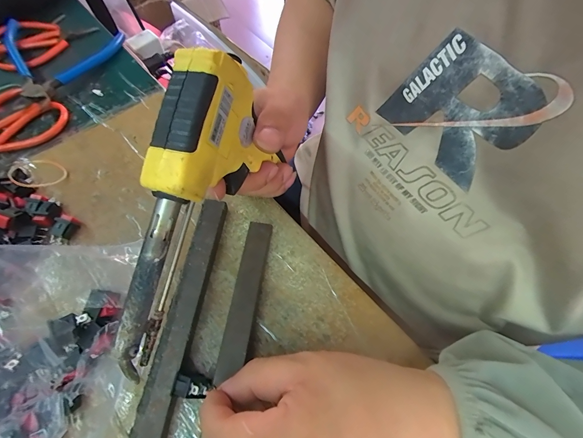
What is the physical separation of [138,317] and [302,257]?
0.143 meters

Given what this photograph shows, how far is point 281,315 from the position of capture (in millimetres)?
239

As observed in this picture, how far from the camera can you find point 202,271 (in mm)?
233

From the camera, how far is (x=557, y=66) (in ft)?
0.509

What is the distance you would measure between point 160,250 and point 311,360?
0.106 m

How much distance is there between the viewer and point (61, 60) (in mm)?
348

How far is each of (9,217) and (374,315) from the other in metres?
0.306

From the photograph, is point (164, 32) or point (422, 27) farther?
point (164, 32)

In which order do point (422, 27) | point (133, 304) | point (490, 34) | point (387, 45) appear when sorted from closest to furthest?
point (133, 304) → point (490, 34) → point (422, 27) → point (387, 45)

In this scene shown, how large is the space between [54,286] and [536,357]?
33.6cm

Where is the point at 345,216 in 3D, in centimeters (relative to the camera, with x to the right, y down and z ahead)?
(5.3, -0.2, 28.6)

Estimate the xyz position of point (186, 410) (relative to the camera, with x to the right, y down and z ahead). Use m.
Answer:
(-0.074, 0.135, 0.206)

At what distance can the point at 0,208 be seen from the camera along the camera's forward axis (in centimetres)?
23.6

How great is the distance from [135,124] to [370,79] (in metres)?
0.246

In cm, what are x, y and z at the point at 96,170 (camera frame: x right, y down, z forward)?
(-18.9, -4.7, 28.3)

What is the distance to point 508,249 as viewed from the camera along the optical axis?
206 millimetres

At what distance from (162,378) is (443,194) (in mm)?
247

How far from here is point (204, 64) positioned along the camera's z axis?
0.152 metres

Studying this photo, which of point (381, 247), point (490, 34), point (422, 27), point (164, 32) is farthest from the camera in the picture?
point (164, 32)

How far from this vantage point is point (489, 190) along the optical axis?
210 mm

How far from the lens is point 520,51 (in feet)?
0.548

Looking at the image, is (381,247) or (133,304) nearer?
(133,304)

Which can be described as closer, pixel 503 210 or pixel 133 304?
pixel 133 304
